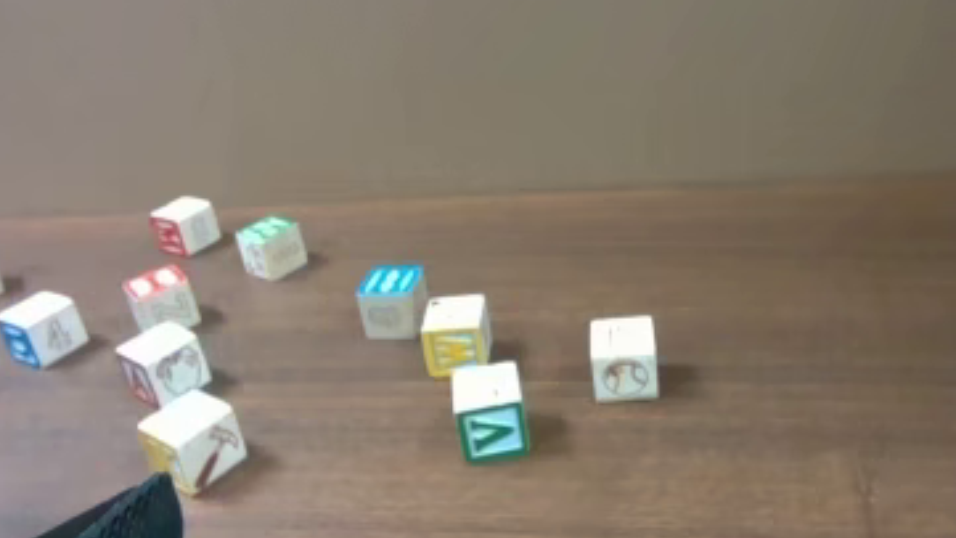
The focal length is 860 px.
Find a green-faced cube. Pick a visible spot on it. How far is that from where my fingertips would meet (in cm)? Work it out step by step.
Where the fingertips would meet: at (593, 530), depth ≈ 9.5 cm
Green-faced cube: at (488, 412), depth ≈ 36.9 cm
Ahead = object depth − fingertip depth = 36.9 − 9.5 = 27.4 cm
Right of the fingertips ≈ -4.6 cm
Down from the fingertips ≈ 5.0 cm
Straight-line distance = √(ahead² + right² + down²) = √(27.4² + (-4.6)² + 5.0²) = 28.2 cm
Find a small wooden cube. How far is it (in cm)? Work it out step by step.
Position in the image: (189, 433)
Edge pixels: (151, 468), (235, 417)
Size in pixels = √((235 − 151)² + (468 − 417)²) = 98 px
Actual size ≈ 4.1 cm
Distance = focal length × actual size / size in pixels = 860 × 4.1 / 98 = 36.0 cm
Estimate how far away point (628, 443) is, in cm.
37.9
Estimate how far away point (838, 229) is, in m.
0.542
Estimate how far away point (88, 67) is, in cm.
62.9
